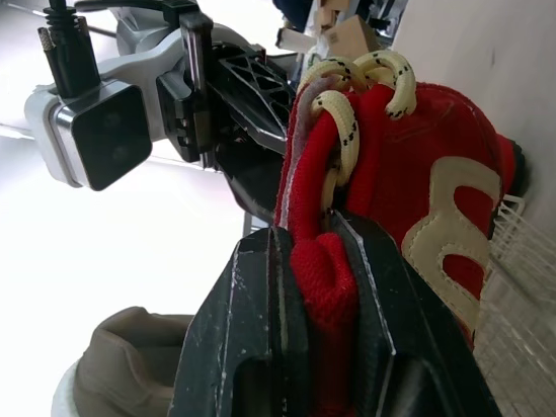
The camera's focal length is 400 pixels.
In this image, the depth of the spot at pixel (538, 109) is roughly 33.2 cm.
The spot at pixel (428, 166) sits 11.5 cm from the camera.
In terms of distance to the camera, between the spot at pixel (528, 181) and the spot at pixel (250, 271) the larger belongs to the spot at pixel (528, 181).
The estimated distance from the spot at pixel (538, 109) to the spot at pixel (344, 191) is 31.8 cm.
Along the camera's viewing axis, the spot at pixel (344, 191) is 9.4 cm out.
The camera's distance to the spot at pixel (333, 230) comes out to 8.5 cm.
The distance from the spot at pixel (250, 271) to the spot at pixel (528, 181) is 33.3 cm.
